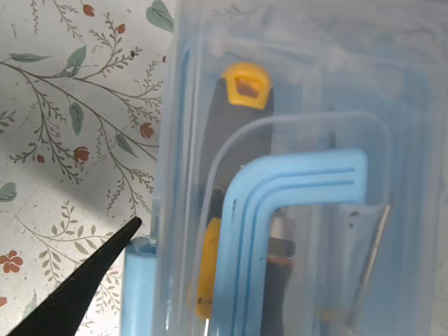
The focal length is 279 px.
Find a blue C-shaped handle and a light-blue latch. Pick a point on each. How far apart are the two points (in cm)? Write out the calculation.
Blue C-shaped handle: pixel (262, 190), depth ≈ 10.2 cm
Light-blue latch: pixel (136, 293), depth ≈ 11.3 cm
Gap in the image plane ≈ 6.3 cm
Depth gap = 11.3 - 10.2 = 1.1 cm
Distance = √(gap in the image plane² + depth gap²) = √(6.3² + 1.1²) = 6.4 cm
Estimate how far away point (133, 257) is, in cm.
11.3
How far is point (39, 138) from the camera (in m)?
0.215
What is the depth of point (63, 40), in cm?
21.6
